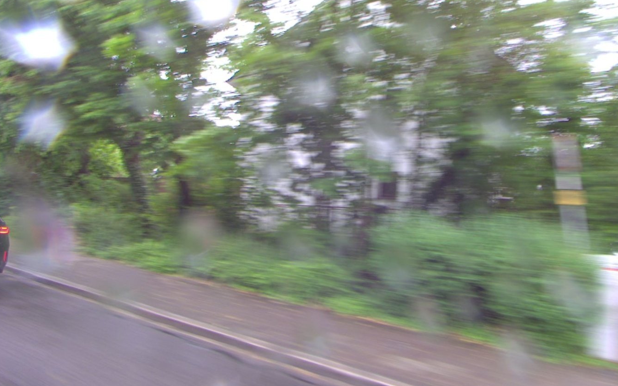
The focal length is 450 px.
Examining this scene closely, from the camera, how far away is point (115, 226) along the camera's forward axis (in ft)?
40.0

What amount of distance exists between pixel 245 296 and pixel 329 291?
1.53 m

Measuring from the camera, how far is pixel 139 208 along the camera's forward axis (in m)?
15.1

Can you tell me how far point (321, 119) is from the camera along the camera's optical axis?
7794mm

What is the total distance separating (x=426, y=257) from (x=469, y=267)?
2.07 ft

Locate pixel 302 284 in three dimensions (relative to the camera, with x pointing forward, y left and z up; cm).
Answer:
(798, 12, -156)

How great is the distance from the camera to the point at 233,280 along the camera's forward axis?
9072 millimetres

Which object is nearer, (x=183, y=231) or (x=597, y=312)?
(x=597, y=312)

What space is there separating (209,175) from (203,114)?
446 centimetres

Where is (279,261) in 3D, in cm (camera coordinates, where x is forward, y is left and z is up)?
(898, 56, -130)

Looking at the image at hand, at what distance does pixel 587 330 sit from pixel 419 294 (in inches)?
92.9

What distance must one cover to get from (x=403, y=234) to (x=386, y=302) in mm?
1167

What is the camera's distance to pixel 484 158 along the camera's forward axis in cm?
775

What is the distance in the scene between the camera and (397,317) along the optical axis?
23.2ft

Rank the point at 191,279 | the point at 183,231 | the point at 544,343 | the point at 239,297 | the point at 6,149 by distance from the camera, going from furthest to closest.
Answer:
the point at 6,149
the point at 183,231
the point at 191,279
the point at 239,297
the point at 544,343

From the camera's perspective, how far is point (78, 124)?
1031cm

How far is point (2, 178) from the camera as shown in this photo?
1503 centimetres

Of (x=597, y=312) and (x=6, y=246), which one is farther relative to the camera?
(x=6, y=246)

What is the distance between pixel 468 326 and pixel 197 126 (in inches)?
264

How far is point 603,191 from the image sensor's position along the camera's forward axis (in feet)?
25.5

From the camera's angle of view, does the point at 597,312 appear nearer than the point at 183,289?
Yes

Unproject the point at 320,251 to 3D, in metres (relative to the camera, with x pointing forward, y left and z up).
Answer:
(9.16, -0.25, -1.15)

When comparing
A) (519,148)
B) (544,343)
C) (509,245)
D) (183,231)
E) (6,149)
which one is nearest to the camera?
(544,343)
